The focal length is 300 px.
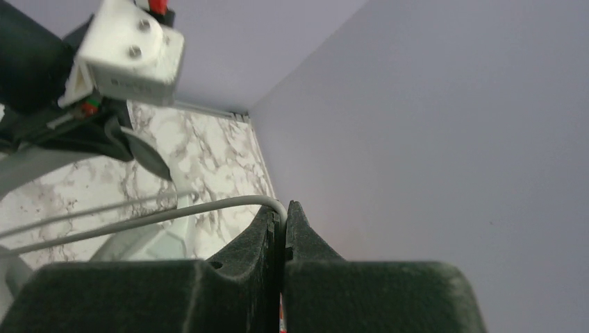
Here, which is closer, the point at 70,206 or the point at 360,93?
the point at 70,206

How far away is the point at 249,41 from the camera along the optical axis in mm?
731

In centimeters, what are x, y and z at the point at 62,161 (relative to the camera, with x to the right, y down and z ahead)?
(-20.3, -0.6, 25.8)

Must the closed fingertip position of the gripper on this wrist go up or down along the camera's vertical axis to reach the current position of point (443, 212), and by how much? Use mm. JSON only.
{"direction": "down", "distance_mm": 70}

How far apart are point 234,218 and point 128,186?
25.6 cm

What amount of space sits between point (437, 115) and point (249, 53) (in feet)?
1.552

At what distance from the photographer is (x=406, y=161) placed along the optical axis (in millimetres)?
655

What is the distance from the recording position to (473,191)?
56.6 cm

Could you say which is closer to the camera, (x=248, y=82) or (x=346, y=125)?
(x=346, y=125)

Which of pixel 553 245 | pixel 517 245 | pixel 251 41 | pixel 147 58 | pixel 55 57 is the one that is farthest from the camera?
pixel 251 41

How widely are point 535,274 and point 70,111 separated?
0.658 m

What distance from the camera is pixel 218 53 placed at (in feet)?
2.408

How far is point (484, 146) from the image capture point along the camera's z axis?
55.7 cm

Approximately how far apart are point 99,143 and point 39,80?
0.275 ft

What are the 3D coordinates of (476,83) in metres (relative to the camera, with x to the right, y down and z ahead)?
(0.345, -0.162, 0.570)

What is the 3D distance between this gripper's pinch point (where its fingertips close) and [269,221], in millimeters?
39

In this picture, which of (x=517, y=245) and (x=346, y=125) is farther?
(x=346, y=125)

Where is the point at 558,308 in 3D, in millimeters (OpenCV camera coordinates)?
(418, 224, 476)

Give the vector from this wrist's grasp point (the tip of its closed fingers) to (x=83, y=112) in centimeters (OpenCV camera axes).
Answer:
(-12.6, -5.3, 3.4)

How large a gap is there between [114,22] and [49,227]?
0.479 metres

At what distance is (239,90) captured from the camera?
0.894 m

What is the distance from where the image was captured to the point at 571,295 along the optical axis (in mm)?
465

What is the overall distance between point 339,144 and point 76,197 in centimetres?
56.8

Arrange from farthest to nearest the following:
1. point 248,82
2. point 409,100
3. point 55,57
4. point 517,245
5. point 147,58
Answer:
1. point 248,82
2. point 409,100
3. point 517,245
4. point 55,57
5. point 147,58

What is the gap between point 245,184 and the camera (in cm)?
83.6

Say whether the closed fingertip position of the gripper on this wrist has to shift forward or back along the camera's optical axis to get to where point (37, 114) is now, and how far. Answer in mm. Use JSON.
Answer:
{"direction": "forward", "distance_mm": 41}

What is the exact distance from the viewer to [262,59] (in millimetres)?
801
